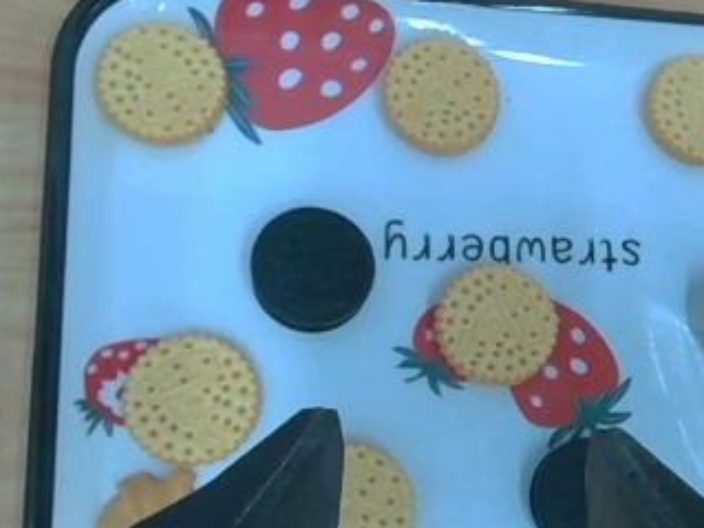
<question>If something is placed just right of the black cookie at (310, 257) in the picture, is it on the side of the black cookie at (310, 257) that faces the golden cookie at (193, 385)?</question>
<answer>No.</answer>
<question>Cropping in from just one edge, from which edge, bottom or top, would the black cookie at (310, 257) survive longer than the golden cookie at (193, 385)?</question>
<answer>Bottom.</answer>
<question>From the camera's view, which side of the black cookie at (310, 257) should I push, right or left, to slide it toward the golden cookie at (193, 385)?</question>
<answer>Right.</answer>
